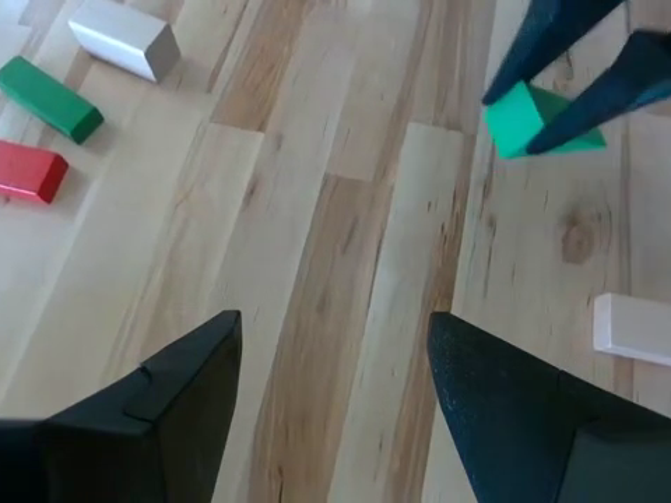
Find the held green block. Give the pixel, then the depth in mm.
515,123, 234 mm
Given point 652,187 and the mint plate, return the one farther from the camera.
I can't tell, because I don't see any mint plate.
